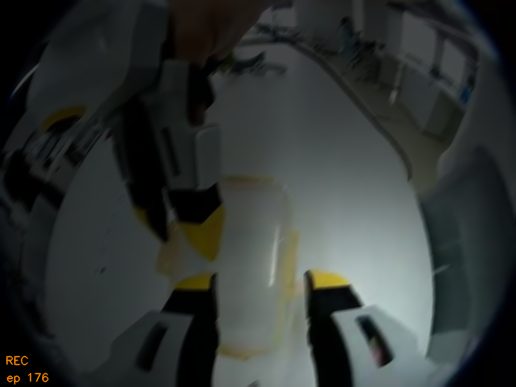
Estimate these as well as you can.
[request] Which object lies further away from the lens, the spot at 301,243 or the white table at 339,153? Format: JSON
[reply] {"result": "white table at 339,153"}
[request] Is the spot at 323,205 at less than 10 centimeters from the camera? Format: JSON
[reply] {"result": false}
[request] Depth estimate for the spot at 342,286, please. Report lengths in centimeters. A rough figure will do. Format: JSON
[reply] {"result_cm": 8}
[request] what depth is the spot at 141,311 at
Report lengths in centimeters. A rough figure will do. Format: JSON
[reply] {"result_cm": 17}
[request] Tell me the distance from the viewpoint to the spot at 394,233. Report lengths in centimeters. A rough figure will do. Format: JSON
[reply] {"result_cm": 20}
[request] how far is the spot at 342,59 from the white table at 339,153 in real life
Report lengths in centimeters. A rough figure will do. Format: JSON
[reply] {"result_cm": 475}
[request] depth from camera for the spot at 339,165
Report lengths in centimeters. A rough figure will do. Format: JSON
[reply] {"result_cm": 28}
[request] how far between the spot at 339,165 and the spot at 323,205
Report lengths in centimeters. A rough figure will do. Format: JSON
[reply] {"result_cm": 9}
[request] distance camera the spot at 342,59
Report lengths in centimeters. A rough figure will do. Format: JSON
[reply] {"result_cm": 300}
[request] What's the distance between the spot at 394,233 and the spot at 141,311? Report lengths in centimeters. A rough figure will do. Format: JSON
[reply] {"result_cm": 41}
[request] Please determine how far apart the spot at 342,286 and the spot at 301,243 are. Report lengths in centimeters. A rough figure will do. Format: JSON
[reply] {"result_cm": 14}
